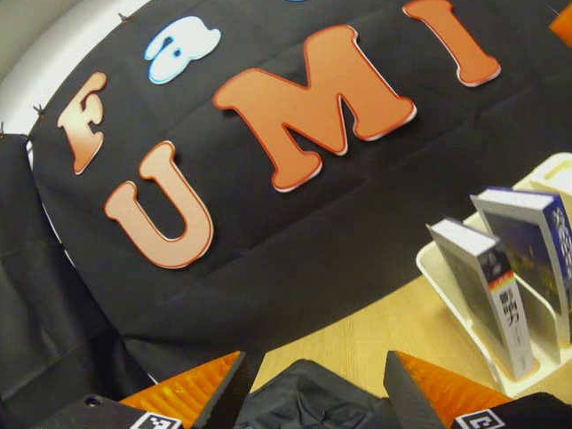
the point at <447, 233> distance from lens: 29.9 cm
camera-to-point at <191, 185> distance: 66.1 cm
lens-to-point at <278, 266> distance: 68.7 cm
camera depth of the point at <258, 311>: 73.3 cm
